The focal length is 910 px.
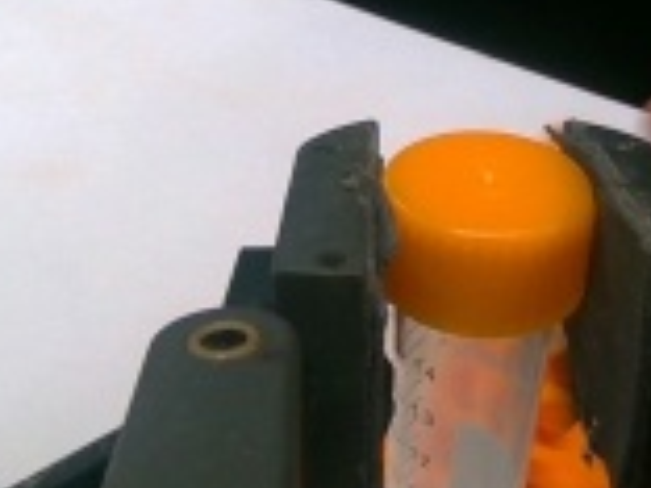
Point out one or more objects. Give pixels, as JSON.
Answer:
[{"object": "clear tube", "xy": [456, 394]}]

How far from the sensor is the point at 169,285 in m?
0.340

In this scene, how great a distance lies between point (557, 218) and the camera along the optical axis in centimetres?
9.7

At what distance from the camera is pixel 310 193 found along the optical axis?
0.094 m

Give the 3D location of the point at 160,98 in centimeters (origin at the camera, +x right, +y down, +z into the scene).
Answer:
(-7.9, -7.1, 43.9)

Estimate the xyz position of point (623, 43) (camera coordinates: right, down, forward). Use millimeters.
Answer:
(368, -246, 1082)

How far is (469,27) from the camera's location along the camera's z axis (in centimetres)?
119.0

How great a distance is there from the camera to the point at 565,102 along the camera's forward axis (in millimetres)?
495

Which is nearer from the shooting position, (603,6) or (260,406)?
(260,406)

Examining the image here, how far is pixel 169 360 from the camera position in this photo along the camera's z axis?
72mm

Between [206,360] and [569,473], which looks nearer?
[206,360]

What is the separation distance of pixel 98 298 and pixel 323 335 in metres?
0.263

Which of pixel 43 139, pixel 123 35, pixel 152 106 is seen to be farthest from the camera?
pixel 123 35

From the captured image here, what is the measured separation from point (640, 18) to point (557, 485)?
3.105ft

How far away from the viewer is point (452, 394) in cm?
10.7

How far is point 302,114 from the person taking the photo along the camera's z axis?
17.58 inches

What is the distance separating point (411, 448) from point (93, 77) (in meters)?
0.367

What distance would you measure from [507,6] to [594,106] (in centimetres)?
69.8
